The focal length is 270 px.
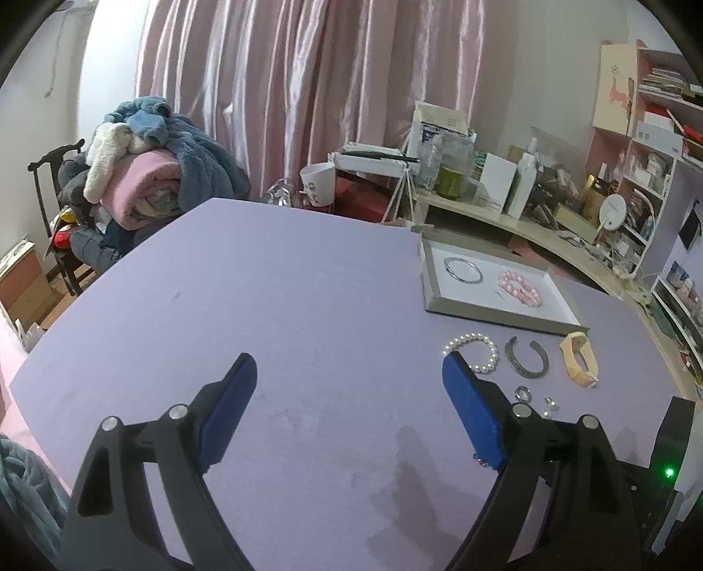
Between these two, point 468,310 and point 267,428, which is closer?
point 267,428

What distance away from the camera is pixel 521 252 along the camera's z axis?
0.776 metres

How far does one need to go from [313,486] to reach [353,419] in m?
0.068

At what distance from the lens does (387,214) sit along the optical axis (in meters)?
0.767

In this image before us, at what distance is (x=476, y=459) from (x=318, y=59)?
3.906ft

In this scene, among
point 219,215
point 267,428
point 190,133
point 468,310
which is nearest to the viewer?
point 267,428

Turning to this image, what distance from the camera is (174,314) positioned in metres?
0.264

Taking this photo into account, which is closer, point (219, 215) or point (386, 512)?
point (386, 512)

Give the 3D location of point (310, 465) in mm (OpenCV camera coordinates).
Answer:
(-30, 135, 169)

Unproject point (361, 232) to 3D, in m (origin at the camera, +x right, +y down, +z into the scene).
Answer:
(0.020, -0.097, 0.477)

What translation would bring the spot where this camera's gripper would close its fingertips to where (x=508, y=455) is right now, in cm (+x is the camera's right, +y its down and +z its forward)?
(4.4, 1.2, -7.6)

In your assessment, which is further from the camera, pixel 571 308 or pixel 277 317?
pixel 571 308

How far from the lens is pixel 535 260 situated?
29.08 inches

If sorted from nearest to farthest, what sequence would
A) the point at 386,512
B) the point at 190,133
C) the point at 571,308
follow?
1. the point at 386,512
2. the point at 571,308
3. the point at 190,133

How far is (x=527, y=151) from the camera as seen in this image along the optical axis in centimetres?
89.1

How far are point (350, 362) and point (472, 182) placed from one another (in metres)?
0.781

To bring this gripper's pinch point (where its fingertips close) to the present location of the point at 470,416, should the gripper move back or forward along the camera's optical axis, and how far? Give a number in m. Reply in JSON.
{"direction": "back", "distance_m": 0.050}

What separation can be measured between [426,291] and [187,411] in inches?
12.43

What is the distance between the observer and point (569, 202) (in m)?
0.868

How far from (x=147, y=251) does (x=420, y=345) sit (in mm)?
439

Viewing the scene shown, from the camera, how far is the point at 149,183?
2.018 feet

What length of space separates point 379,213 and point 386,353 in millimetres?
573

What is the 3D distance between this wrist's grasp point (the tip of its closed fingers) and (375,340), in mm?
155

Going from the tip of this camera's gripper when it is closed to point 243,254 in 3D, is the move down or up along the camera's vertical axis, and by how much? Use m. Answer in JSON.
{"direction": "up", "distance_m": 0.082}

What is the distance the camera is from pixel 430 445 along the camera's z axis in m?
0.192

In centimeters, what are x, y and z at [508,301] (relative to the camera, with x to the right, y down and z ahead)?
(24.7, 2.2, 37.2)

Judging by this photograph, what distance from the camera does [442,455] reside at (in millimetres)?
184
